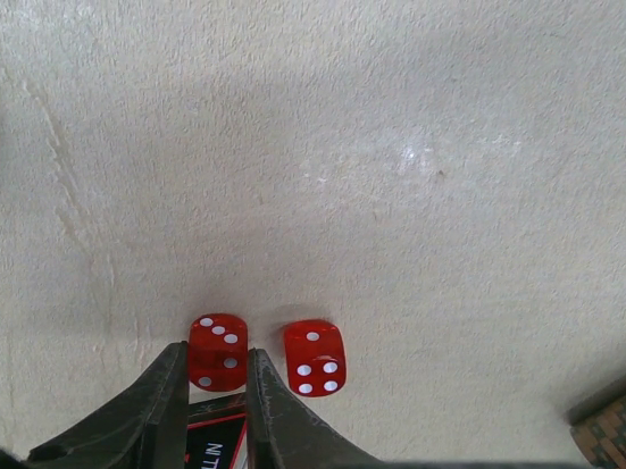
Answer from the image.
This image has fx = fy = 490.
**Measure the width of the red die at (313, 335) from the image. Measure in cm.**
1.8 cm.

